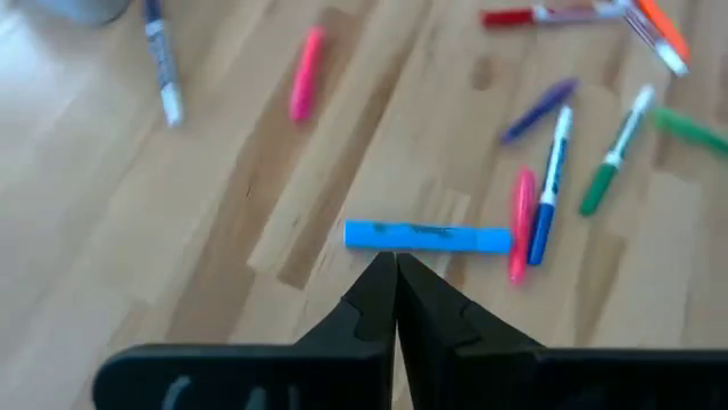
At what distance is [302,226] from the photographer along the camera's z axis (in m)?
0.27

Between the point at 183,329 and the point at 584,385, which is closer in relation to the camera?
the point at 584,385

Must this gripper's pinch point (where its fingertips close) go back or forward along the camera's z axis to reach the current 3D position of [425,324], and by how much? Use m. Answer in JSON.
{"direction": "back", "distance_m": 0.036}

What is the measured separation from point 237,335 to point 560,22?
37.8 cm

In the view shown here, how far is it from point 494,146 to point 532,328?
14.0 cm

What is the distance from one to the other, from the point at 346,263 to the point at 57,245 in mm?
199

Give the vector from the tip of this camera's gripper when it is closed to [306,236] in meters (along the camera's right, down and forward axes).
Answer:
(-0.053, 0.001, 0.155)

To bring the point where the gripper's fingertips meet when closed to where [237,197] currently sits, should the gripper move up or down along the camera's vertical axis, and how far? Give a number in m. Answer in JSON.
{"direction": "up", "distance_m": 0.027}

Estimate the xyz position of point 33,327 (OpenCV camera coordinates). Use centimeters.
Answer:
(-21.5, 7.7, 23.5)

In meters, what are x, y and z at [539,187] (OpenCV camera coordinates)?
(0.136, -0.016, 0.288)

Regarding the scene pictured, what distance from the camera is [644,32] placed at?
336 mm

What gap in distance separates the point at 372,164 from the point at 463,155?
7.3 centimetres

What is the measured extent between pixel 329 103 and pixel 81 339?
0.24 metres

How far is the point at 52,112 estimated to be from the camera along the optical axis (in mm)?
275

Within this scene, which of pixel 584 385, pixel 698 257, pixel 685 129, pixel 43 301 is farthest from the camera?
pixel 685 129

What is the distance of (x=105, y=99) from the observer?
0.924 feet

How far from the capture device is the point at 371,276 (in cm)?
8.8

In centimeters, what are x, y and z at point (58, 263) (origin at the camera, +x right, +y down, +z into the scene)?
(-20.9, 3.7, 24.7)

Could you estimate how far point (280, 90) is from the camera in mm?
295

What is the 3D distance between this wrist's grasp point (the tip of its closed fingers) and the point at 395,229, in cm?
14.8

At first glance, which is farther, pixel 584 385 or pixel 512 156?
pixel 512 156

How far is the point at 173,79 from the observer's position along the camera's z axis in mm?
283

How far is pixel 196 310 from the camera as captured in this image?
0.25 metres

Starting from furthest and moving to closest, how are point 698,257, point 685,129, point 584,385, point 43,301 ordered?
1. point 685,129
2. point 698,257
3. point 43,301
4. point 584,385

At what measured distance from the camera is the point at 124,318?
241 mm

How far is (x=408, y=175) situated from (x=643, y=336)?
0.675 feet

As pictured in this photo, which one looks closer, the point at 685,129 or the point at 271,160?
the point at 271,160
